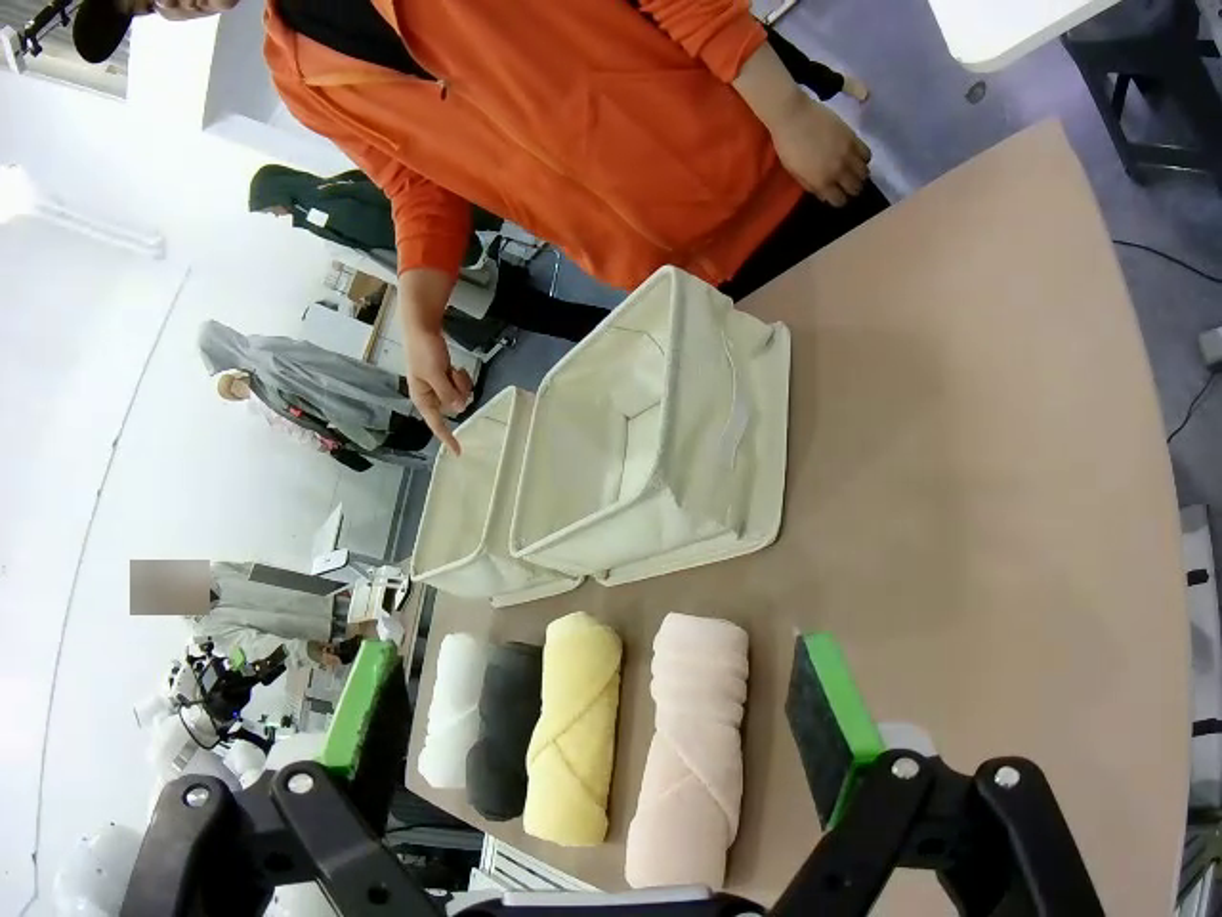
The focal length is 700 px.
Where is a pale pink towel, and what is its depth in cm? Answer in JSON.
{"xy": [684, 822], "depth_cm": 44.9}
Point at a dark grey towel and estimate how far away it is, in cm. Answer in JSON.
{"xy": [510, 696], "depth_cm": 74.3}
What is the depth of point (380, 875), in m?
0.075
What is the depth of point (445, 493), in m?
1.006
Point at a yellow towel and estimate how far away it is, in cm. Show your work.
Pixel: (569, 755)
Edges: (538, 725), (614, 732)
Span in the image = sqrt((614 - 538)**2 + (732 - 725)**2) = 76 px
Actual span ~ 7.2 cm
Depth = focal length * actual span / span in the image = 700 * 7.2 / 76 = 66.3 cm
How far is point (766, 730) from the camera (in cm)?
48.7
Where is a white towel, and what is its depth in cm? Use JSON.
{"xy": [461, 658], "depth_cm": 90.0}
